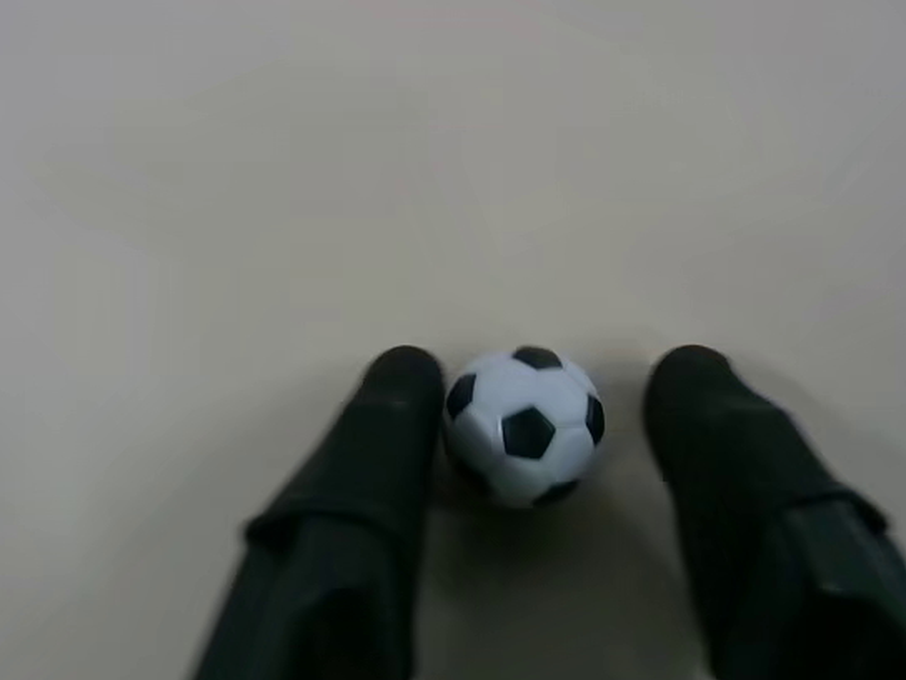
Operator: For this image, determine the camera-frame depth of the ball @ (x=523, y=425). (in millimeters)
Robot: 86mm.
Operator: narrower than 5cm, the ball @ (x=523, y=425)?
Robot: Yes.
